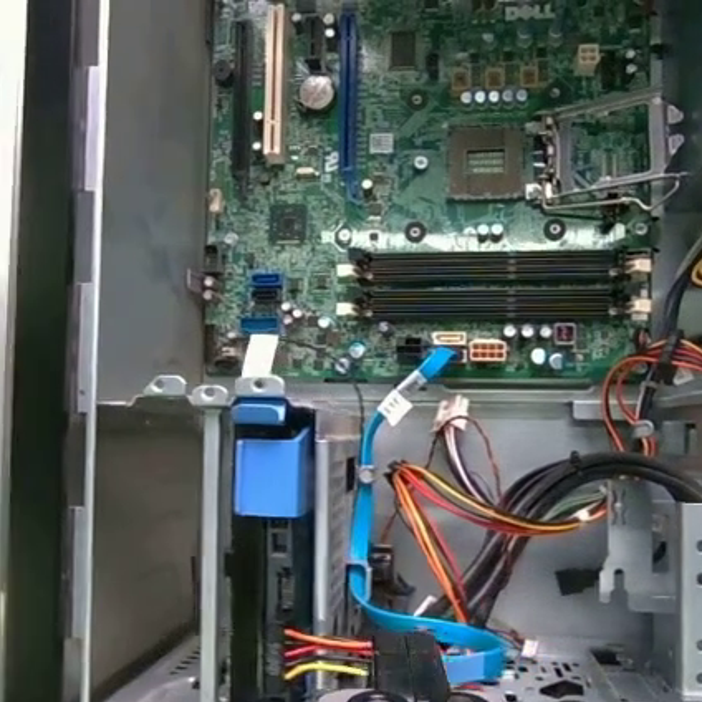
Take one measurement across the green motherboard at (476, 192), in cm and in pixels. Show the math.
Real size: about 24.2 cm
Edges: (211, 192), (651, 192)
Size in the image = 651 - 211 = 440 px
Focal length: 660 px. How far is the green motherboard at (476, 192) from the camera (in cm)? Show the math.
Depth = focal length * real size / size in the image = 660 * 24.2 / 440 = 36.3 cm
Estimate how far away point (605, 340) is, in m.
0.35
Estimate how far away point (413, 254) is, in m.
0.36
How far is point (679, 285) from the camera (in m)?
0.34
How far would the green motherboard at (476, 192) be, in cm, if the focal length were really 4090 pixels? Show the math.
Depth = focal length * real size / size in the image = 4090 * 24.2 / 440 = 224.9 cm
